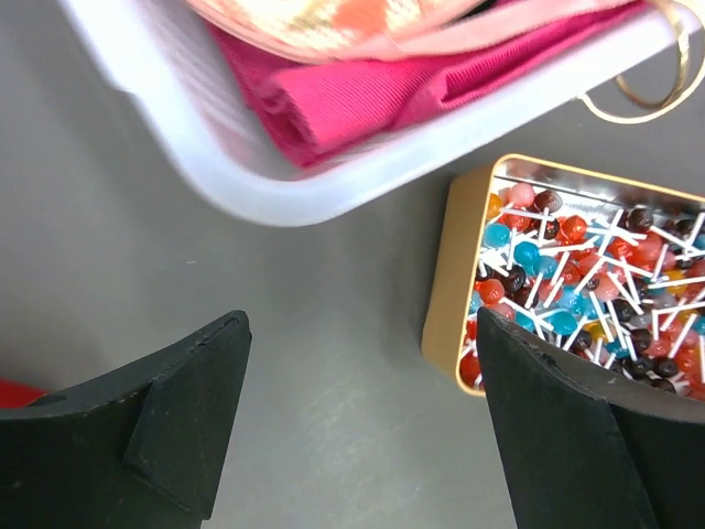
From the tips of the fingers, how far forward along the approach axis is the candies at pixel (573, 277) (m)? About 0.073 metres, forward only.
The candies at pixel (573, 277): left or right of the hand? Hmm, right.
